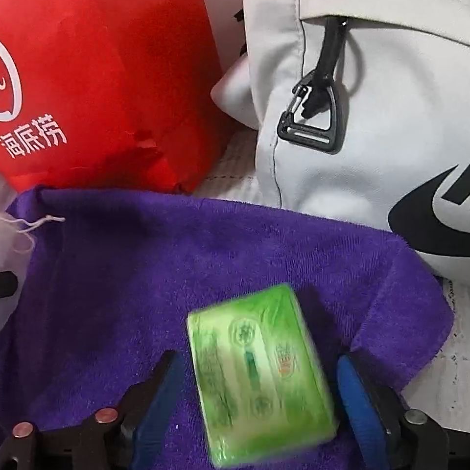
In this photo, the way the green tissue pack at (260,377) must go, left or right, to reach the grey Nike bag at (451,118) is right.
The green tissue pack at (260,377) reaches the purple towel at (157,265) after moving, by the camera's directions, 6.6 centimetres left, 5.0 centimetres up and 6.4 centimetres forward.
depth from camera, the grey Nike bag at (451,118) vs the purple towel at (157,265): closer
The vertical direction in the picture that takes the grey Nike bag at (451,118) to the purple towel at (157,265) is down.
